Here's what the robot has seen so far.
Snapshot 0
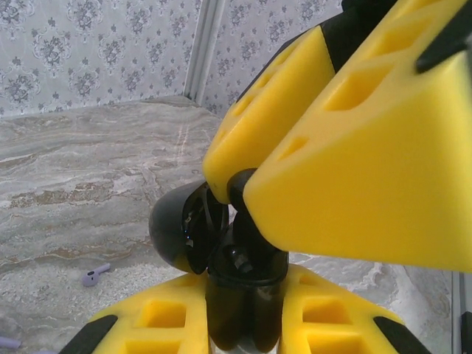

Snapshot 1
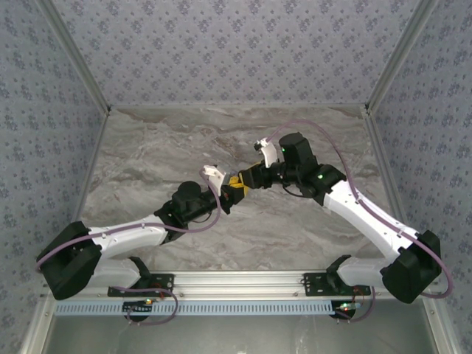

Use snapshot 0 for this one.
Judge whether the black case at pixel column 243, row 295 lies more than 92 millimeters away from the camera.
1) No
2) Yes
1)
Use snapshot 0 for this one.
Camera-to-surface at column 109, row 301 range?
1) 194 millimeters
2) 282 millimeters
2)
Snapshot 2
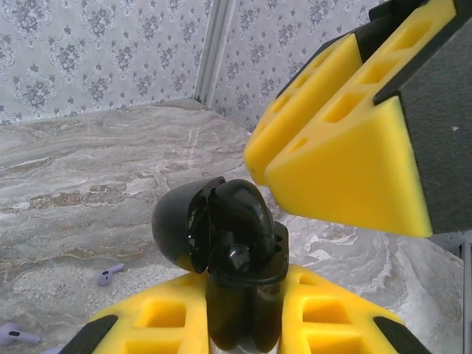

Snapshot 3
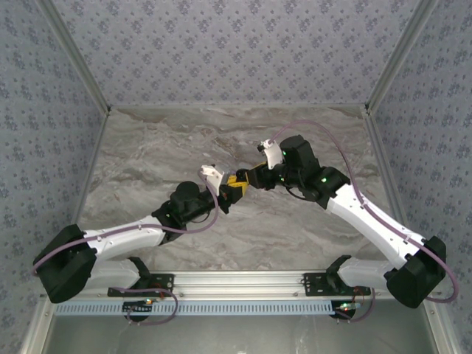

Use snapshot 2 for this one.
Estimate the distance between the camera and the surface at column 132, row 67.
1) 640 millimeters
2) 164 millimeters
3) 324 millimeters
1)
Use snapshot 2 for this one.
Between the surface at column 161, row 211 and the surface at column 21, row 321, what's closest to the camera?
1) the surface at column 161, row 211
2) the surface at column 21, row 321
1)
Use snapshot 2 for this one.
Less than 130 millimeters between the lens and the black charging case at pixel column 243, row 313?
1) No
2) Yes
2)
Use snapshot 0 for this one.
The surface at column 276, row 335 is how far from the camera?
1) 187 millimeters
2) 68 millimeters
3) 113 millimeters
2)
